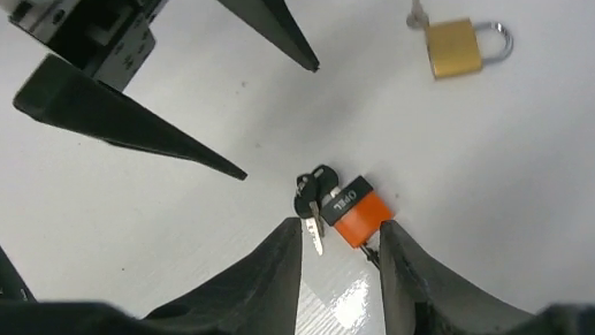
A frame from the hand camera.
> How far is the key at x=306, y=198 from the end effector fingertips, in m? A rough figure will do.
About 0.22 m straight-line.
> Is the padlock at x=455, y=53 less than 0.2 m from the gripper's fingertips?
No.
